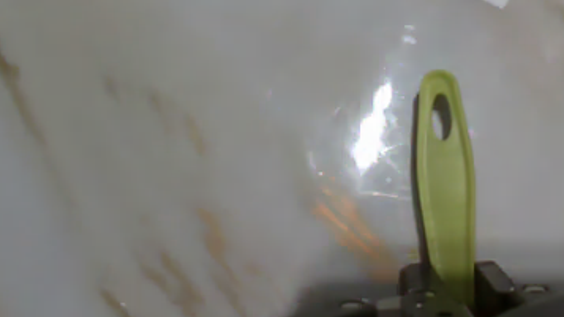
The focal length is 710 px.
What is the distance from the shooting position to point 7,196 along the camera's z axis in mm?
231

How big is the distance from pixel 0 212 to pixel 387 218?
0.120m

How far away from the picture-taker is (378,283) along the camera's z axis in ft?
0.713

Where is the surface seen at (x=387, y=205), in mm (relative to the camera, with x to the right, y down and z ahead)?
(33, 15, 219)

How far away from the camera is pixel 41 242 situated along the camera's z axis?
0.751ft

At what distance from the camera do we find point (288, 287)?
0.220 m

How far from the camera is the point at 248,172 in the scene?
224 mm

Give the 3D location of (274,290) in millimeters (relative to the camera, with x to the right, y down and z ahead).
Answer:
(-2, 40, 221)

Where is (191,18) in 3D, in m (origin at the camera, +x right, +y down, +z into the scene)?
(-0.029, -0.045, 0.228)

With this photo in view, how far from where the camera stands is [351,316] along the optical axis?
133 mm

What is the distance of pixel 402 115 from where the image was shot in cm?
22.0

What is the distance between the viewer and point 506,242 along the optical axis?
214mm

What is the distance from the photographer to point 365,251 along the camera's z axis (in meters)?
0.218
